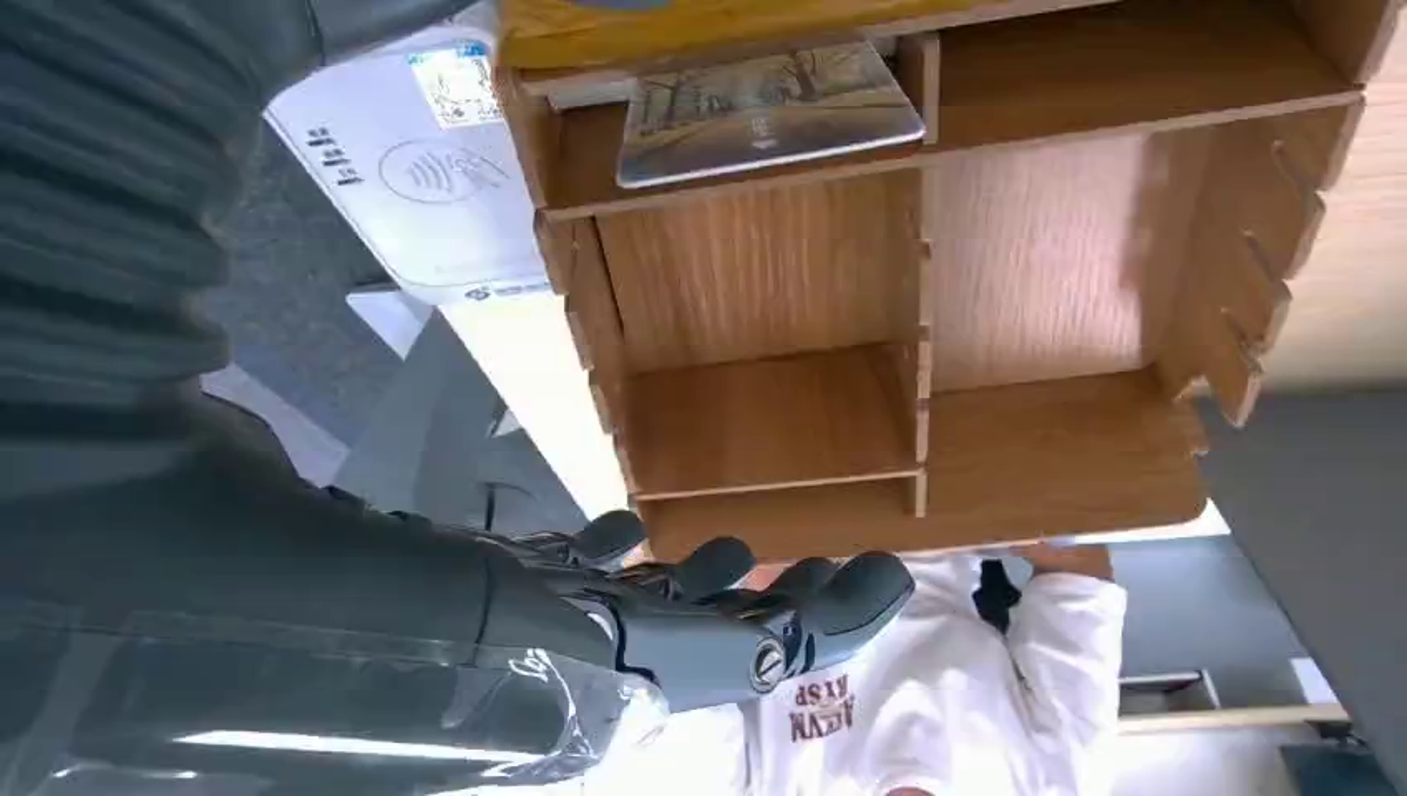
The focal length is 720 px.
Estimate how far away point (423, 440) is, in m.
1.289
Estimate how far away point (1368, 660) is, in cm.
32.7
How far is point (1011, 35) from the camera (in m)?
0.190
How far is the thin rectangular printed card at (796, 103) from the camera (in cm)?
13.7
